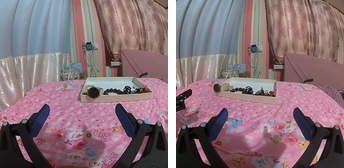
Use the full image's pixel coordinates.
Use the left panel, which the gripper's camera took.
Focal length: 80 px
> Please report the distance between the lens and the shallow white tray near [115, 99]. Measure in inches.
10.9 in
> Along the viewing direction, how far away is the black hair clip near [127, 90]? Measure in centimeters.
30.0 cm
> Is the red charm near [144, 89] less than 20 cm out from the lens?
no
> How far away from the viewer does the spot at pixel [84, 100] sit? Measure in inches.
11.8 in
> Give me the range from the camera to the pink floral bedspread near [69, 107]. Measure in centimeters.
27.3 cm
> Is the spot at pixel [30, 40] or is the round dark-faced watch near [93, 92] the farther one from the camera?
the spot at pixel [30, 40]
